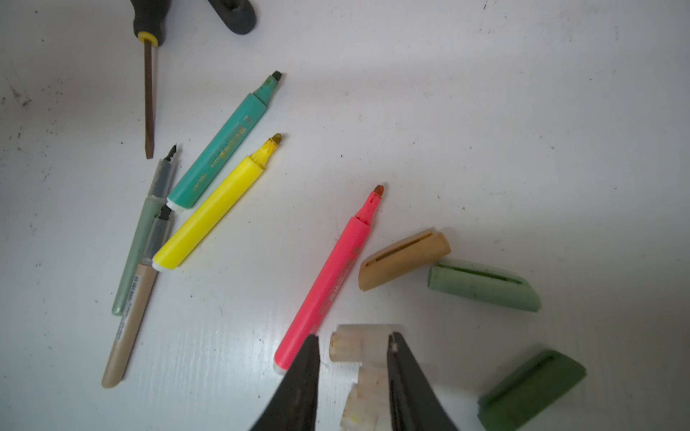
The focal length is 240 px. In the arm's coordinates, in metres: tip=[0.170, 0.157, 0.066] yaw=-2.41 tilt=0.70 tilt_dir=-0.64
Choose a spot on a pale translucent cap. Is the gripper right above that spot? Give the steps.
Pale translucent cap: at (358, 341)
Where the gripper would land: (366, 317)
Error right in the picture ≈ -0.004 m
Error up in the picture ≈ -0.012 m
Picture right, in the arm's axes = (cos(yaw), sin(yaw)) = (cos(-2.41), sin(-2.41)) = (-0.744, -0.668)
Picture up, in the arm's axes = (-sin(yaw), cos(yaw)) = (0.668, -0.744)
Move = error right × picture right + error up × picture up = -0.004 × (-0.744, -0.668) + (-0.012) × (0.668, -0.744) = (-0.005, 0.012) m
New position = tip + move = (0.170, 0.157) + (-0.005, 0.012) = (0.165, 0.169) m
Distance to move = √((-0.005)² + 0.012²) = 0.013 m
Lined up (within 0.02 m)? 0.013 < 0.02, so yes
